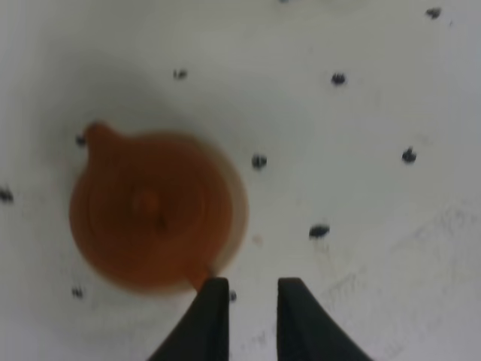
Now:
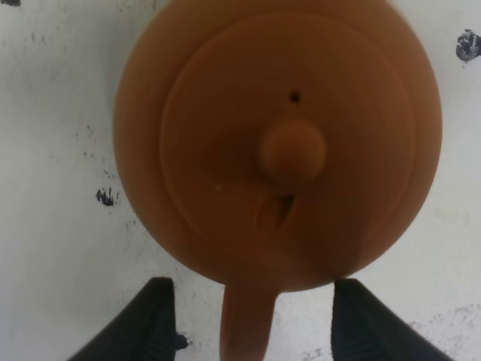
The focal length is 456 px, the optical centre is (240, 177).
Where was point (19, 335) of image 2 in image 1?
out of view
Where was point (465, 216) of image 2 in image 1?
[288, 266]
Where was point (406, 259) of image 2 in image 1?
[263, 301]
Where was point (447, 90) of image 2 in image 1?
[253, 202]
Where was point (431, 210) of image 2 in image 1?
[267, 268]
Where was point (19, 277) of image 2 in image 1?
out of view
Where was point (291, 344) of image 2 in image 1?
out of view
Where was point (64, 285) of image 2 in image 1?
out of view
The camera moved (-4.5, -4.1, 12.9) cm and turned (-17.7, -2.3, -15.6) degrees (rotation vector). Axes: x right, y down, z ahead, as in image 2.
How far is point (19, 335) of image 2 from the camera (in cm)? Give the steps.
In image 1: out of view, so can't triangulate
Depth by eye ≈ 17.6 cm
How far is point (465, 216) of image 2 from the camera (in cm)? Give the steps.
In image 1: (288, 266)
Lens distortion: small
With the camera's turn undone = (288, 266) rotated by (17.7, 2.3, 15.6) degrees = (299, 138)
Parallax in x = 299 − 465 = -166 px
Pixels from centre = 299 − 240 = 59 px
Depth = (focal length × move right − pixels from centre × move ahead) ÷ parallax = (456 × (-4.5) − 59 × 12.9) ÷ (-166) = (-2052 − 761.1) ÷ (-166) = -2813.1 ÷ (-166) = 16.9 cm
